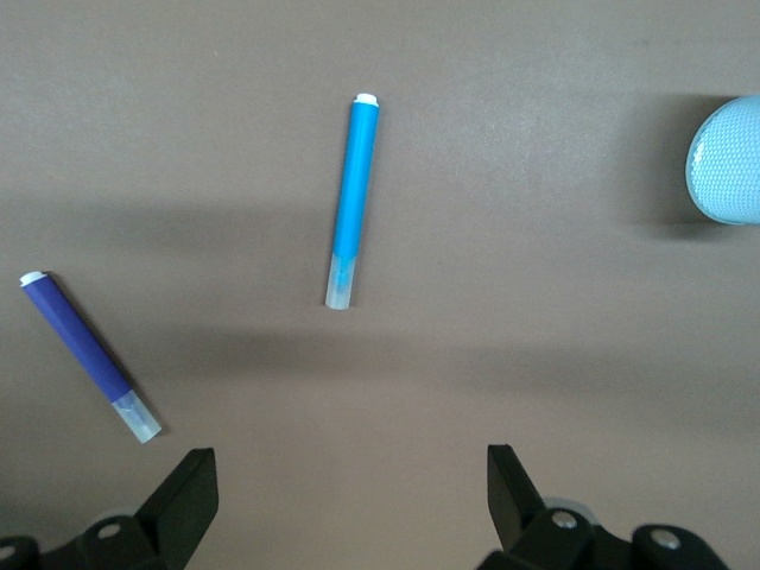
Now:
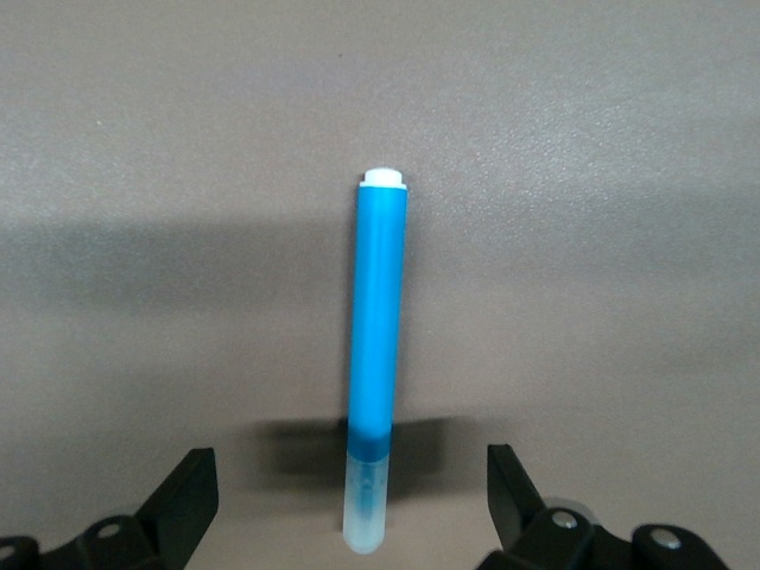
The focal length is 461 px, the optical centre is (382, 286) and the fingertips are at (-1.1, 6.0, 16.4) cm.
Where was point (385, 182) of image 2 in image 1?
[366, 100]
